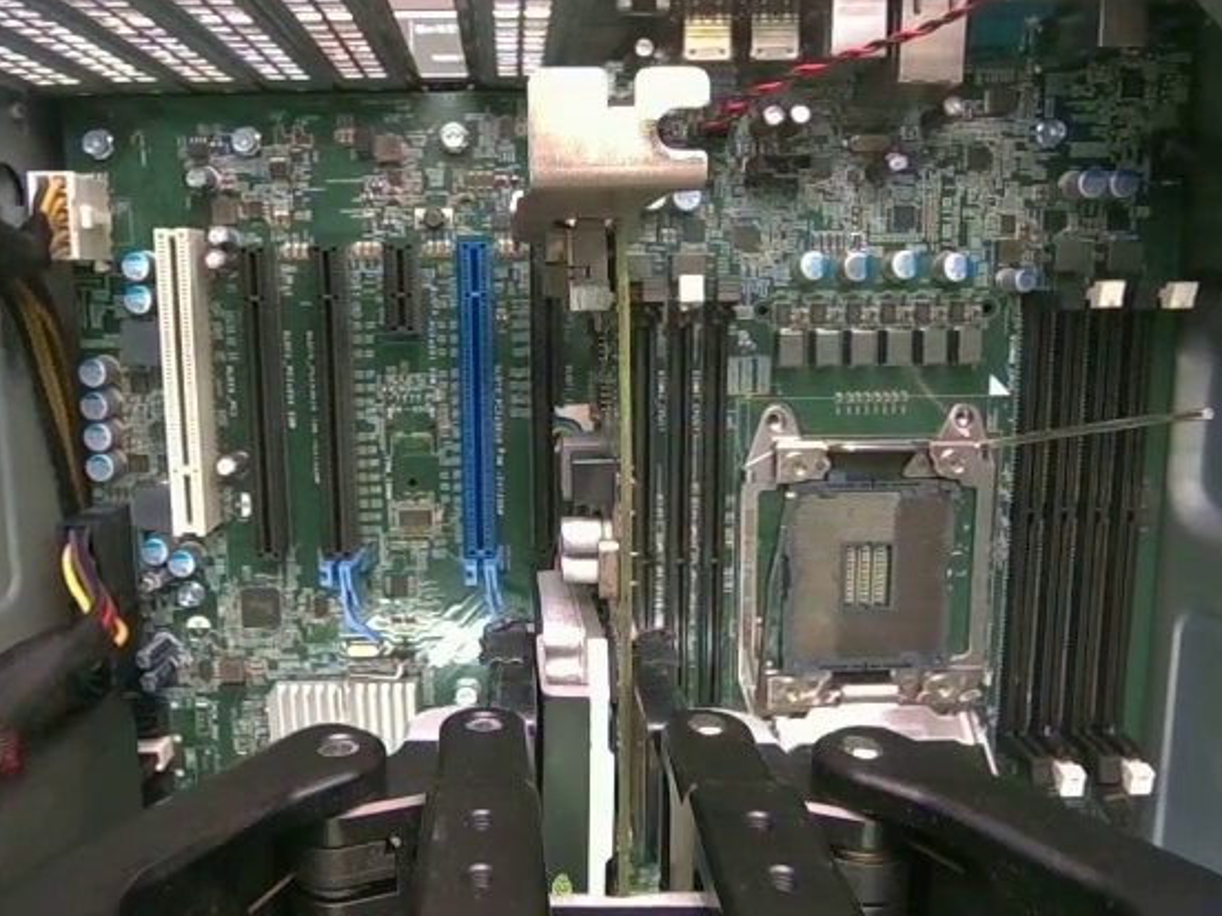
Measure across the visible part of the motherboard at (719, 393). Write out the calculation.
Actual size ≈ 30.8 cm
Edge pixels: (86, 433), (1149, 366)
Size in pixels = √((1149 - 86)² + (433 - 366)²) = 1065 px
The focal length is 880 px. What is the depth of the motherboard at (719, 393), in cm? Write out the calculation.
Distance from the camera = focal length · actual size / size in pixels = 880 · 30.8 / 1065 = 25.4 cm
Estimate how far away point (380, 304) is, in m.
0.250
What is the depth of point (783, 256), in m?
0.251
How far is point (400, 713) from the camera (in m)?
0.259
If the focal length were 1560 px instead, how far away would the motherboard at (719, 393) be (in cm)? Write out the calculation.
Distance from the camera = focal length · actual size / size in pixels = 1560 · 30.8 / 1065 = 45.1 cm
